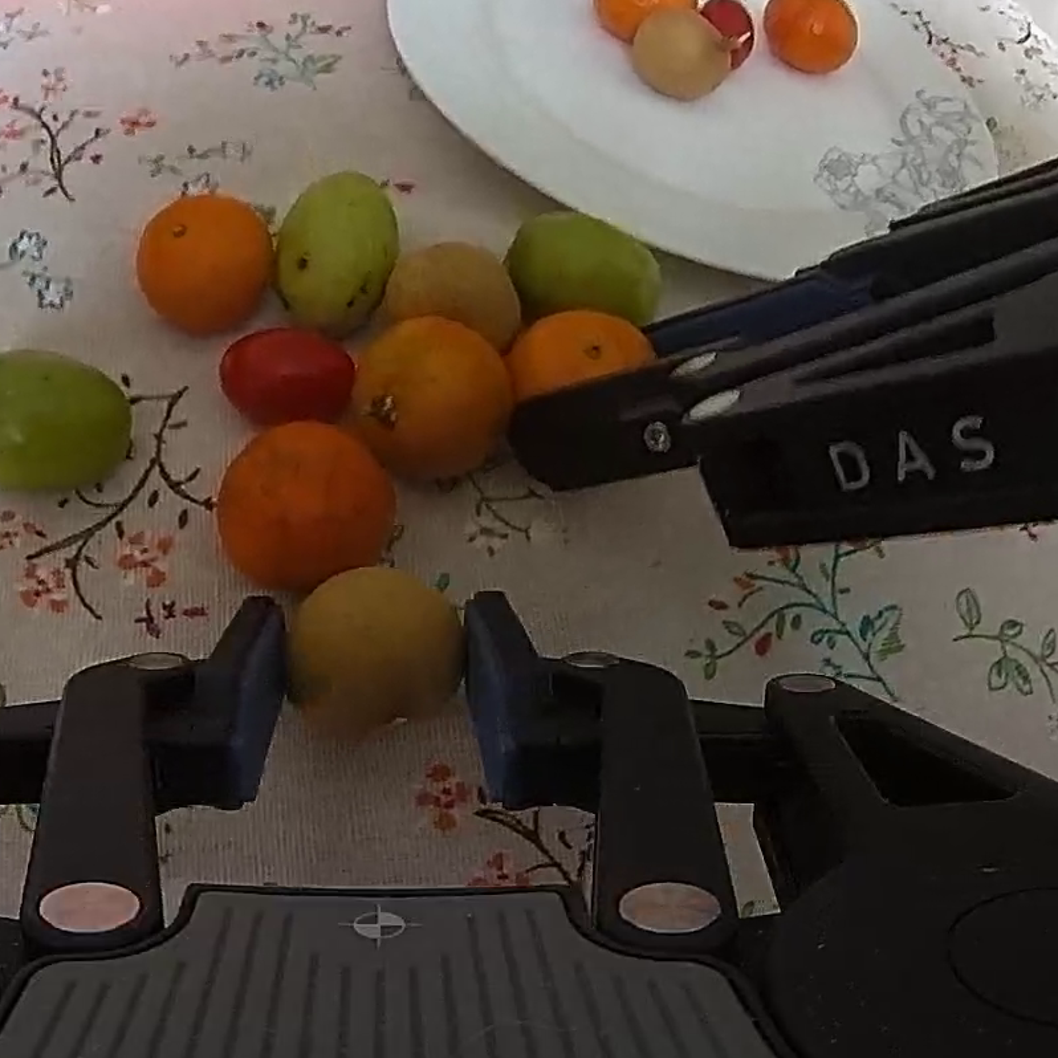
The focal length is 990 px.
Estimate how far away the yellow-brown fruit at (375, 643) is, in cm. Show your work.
Physical span ≈ 2.5 cm
Edge pixels: (375, 566), (375, 733)
Apparent span = 733 - 566 = 167 px
Depth = focal length * physical span / apparent span = 990 * 2.5 / 167 = 14.8 cm
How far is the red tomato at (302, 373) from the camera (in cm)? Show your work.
Physical span ≈ 2.7 cm
Edge pixels: (220, 380), (355, 370)
Apparent span = sqrt((355 - 220)^2 + (380 - 370)^2) = 135 px
Depth = focal length * physical span / apparent span = 990 * 2.7 / 135 = 19.8 cm
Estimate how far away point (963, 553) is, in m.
0.199
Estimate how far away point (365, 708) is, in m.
0.138
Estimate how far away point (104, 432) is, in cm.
18.2
